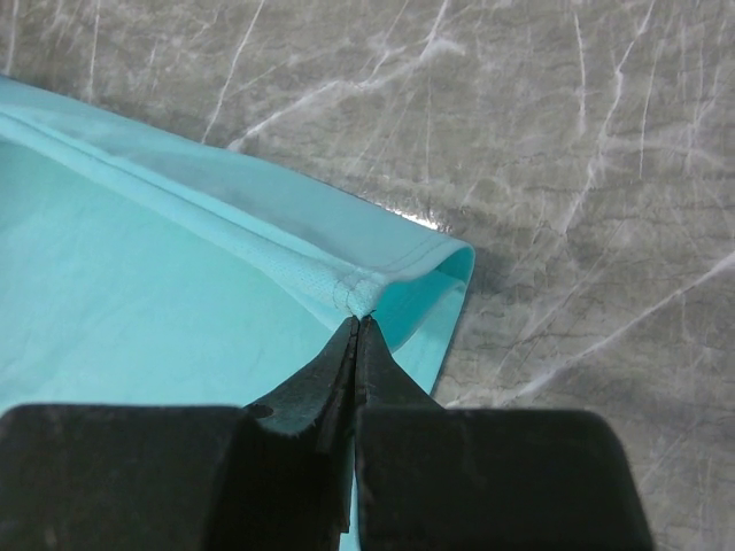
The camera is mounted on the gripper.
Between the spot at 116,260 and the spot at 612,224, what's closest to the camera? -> spot at 612,224
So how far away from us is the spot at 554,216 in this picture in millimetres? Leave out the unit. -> 210
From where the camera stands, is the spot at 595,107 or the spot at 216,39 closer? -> spot at 595,107
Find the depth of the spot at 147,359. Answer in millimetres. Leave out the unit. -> 303
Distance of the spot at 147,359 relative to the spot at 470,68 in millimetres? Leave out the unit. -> 270
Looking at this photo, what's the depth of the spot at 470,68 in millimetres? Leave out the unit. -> 227
